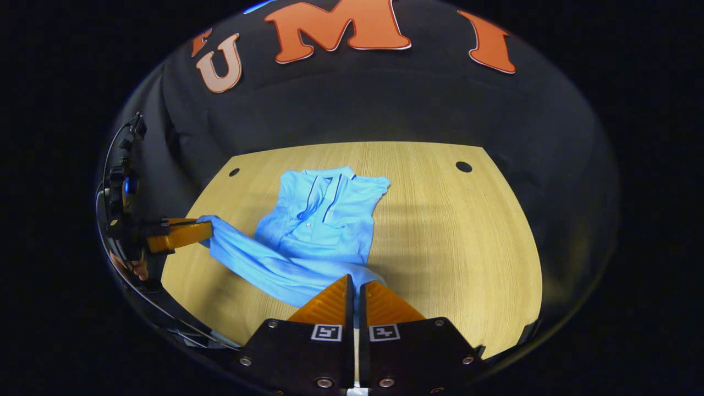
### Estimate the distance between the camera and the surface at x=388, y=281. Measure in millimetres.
263

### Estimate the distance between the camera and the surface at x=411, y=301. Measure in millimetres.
230

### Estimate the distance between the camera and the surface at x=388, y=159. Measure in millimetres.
505

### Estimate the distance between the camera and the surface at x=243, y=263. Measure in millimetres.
170

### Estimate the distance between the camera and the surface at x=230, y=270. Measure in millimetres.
292

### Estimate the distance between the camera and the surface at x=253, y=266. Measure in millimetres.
166

